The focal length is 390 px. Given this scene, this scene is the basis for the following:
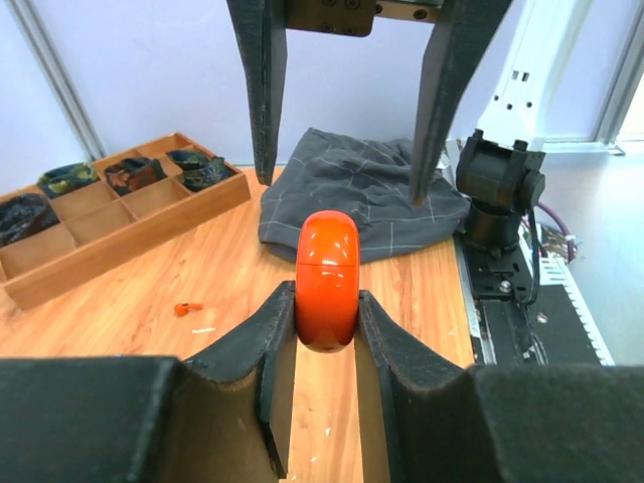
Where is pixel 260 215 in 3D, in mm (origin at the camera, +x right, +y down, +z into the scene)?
(-107, -46, 618)

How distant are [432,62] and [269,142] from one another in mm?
69

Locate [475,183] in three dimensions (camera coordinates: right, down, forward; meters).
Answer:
(0.163, -0.068, 0.434)

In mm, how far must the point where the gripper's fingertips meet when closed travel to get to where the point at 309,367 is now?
273

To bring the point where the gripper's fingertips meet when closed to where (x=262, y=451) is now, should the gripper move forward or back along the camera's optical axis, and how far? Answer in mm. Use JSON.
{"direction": "back", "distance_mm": 76}

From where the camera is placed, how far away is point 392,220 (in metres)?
0.54

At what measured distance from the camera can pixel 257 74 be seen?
13.4 centimetres

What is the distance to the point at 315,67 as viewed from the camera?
699mm

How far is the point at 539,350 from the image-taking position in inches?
15.28

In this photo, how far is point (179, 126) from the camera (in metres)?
0.81

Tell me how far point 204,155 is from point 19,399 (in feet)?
2.11

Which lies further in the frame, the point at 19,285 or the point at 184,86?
the point at 184,86

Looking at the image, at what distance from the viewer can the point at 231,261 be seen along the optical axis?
1.770 feet

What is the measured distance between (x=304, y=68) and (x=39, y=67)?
504 mm

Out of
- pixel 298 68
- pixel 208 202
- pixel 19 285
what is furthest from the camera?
pixel 298 68

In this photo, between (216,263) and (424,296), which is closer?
(424,296)

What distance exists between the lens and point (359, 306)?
12.0cm

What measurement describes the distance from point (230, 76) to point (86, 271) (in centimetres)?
43.0

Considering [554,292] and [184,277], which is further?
[184,277]

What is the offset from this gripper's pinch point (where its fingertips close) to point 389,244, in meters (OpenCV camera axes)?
(0.082, -0.020, 0.368)

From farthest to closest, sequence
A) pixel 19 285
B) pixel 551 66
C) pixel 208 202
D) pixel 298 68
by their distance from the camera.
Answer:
pixel 298 68, pixel 208 202, pixel 19 285, pixel 551 66

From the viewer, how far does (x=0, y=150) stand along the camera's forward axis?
666 mm

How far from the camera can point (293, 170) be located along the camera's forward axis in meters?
0.59

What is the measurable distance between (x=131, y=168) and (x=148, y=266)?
0.21 meters

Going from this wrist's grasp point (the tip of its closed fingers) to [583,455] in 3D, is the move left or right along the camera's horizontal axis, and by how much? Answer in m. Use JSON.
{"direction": "right", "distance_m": 0.020}

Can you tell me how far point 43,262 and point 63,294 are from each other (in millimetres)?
82

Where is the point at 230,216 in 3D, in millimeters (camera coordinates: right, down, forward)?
(-154, -45, 622)
